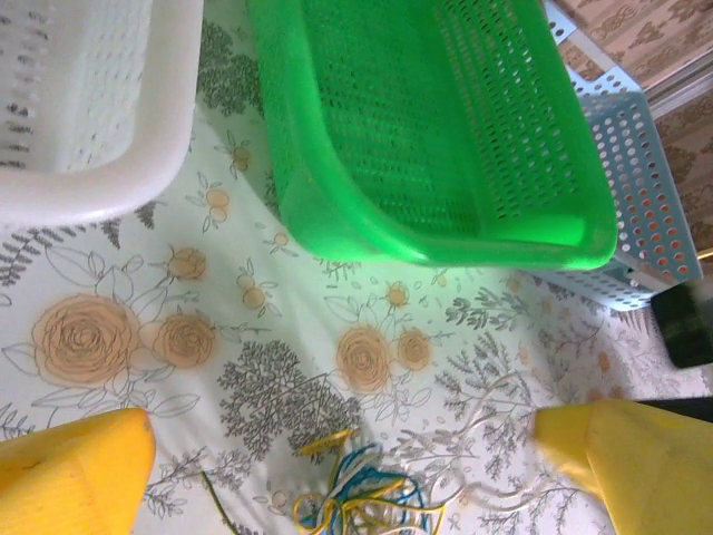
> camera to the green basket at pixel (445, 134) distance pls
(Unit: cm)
39cm, roughly.
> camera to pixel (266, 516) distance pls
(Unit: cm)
21cm, roughly.
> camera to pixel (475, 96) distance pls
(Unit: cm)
39cm, roughly.
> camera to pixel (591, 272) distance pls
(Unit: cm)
38cm, roughly.
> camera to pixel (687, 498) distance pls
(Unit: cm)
7cm, roughly.
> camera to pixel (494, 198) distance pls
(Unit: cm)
38cm, roughly.
